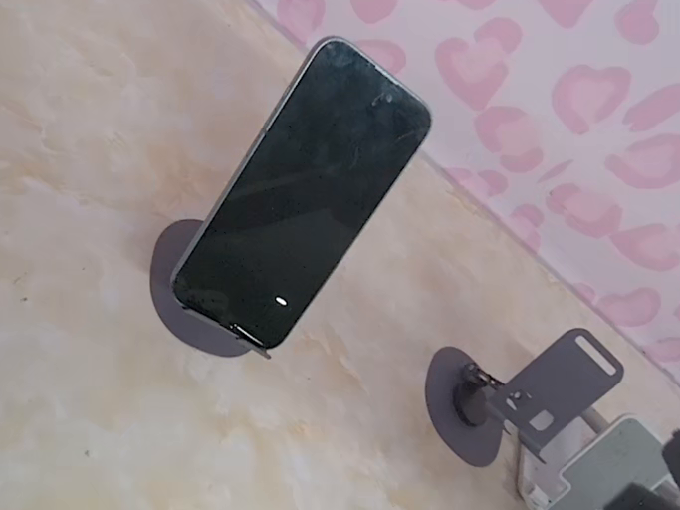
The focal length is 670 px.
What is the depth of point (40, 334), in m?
0.342
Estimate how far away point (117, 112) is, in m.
0.427
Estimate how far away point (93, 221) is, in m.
0.386
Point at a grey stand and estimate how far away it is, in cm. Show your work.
Location: (573, 372)
Edges: (428, 411), (616, 385)
Size in the image = √((616 − 428)² + (411 − 385)²) = 190 px
Physical size ≈ 12.6 cm
Distance = focal length × physical size / size in the image = 670 × 12.6 / 190 = 44.4 cm
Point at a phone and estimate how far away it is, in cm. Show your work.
Location: (341, 135)
Edges: (224, 325), (382, 70)
Size in the image = √((382 − 224)² + (325 − 70)²) = 300 px
Physical size ≈ 14.3 cm
Distance = focal length × physical size / size in the image = 670 × 14.3 / 300 = 31.9 cm
